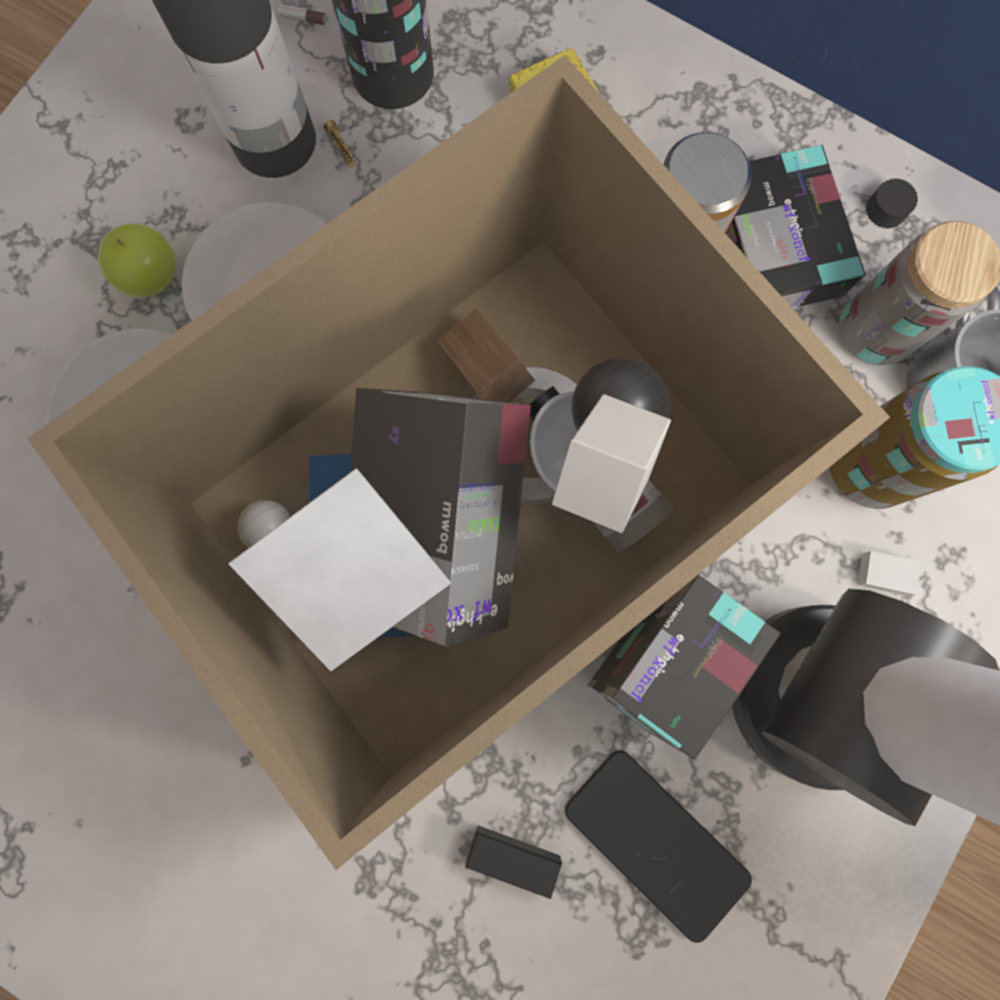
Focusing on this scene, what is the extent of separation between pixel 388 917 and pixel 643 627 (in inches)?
11.87

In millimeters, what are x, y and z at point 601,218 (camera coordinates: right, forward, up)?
(74, 605, 205)

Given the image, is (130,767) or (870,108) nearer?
(130,767)

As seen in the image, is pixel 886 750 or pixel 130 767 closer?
pixel 886 750

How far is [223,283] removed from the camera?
725mm

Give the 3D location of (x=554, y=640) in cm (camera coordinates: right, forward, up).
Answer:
(4.4, 67.5, -11.4)

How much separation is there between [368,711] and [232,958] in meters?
0.210

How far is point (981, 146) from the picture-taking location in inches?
37.00

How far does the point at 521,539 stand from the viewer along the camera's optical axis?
2.261ft

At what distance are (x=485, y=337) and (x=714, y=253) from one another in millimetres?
214

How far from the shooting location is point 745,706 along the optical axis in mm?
637

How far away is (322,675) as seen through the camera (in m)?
0.670

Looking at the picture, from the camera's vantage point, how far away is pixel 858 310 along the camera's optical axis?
679 mm

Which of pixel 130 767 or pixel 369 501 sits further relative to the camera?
pixel 130 767

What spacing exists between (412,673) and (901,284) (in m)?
0.475

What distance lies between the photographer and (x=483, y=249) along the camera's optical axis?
0.661m

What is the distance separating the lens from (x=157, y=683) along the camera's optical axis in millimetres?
672
